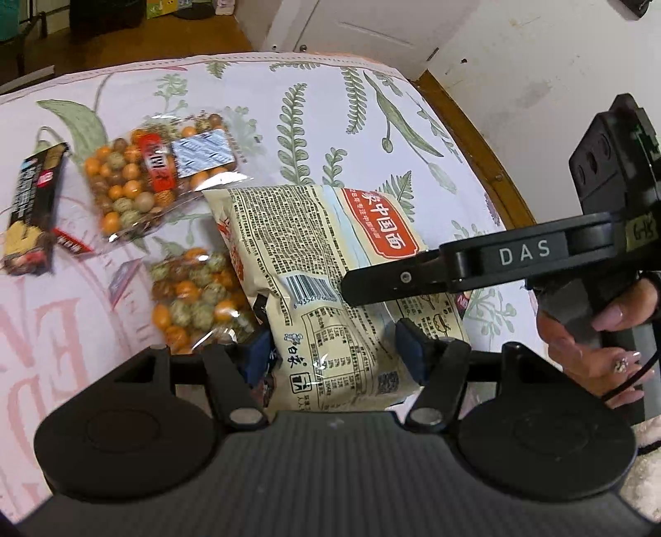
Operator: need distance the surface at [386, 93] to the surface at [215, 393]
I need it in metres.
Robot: ~0.498 metres.
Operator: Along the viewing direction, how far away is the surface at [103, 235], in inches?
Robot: ~7.9 inches.
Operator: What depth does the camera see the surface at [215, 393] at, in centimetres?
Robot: ~6.9 centimetres.
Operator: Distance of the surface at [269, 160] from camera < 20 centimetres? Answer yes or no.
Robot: No.
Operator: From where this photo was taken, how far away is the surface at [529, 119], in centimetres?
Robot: ~120.5 centimetres.
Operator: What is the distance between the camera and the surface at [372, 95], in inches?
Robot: ~17.0 inches.
